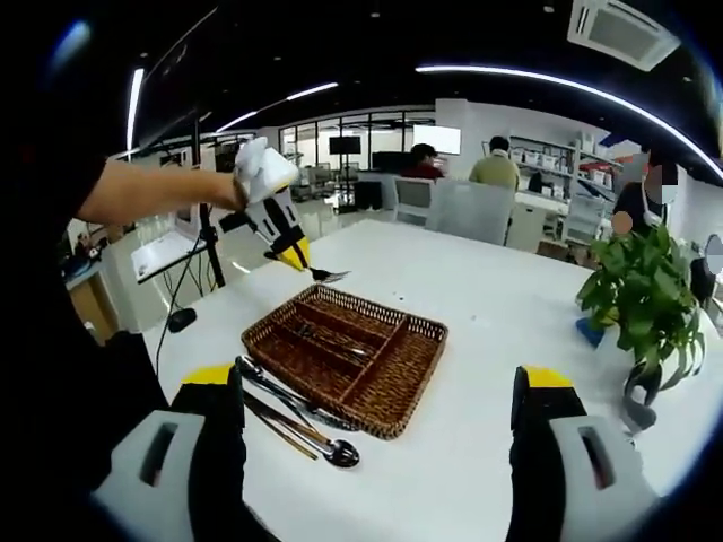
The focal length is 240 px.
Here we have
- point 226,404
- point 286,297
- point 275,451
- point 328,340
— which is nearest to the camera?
point 226,404

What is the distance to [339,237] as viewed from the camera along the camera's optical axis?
1082 millimetres

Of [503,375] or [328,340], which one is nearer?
[503,375]

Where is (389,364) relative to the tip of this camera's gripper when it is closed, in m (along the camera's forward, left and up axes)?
(0.299, -0.019, -0.135)

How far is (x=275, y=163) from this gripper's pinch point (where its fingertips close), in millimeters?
261

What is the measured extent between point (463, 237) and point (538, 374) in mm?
1174

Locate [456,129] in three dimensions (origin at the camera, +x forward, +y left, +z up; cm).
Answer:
(259.7, -108.1, 174.4)

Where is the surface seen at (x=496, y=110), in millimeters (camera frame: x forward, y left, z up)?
(3486, -2405, 3011)

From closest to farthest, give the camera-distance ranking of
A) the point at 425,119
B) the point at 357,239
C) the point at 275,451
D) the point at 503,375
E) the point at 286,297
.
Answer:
the point at 275,451
the point at 503,375
the point at 286,297
the point at 357,239
the point at 425,119

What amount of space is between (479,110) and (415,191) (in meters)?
3.40

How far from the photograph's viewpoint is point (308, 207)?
4982 mm

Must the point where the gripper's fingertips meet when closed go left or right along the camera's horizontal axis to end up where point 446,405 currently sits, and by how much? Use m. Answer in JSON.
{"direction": "right", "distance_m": 0.113}

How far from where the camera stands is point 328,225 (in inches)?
151.43

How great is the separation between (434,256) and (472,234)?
373 millimetres

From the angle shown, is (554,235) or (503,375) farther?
(554,235)

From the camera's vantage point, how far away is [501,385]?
36.2 centimetres

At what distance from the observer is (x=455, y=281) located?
0.72m

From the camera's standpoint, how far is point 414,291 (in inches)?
26.52

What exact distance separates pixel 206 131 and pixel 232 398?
300.46 inches

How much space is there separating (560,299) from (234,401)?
862mm

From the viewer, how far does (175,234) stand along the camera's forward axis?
0.70 metres

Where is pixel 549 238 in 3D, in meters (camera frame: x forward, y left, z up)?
(2.618, -2.420, 0.348)

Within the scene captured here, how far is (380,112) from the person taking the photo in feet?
16.07

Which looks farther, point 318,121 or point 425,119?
point 318,121

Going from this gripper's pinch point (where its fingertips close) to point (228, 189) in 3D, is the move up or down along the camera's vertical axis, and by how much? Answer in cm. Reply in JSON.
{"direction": "up", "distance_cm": 16.2}

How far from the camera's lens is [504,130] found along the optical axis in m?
3.57

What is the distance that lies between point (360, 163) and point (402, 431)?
19.489ft
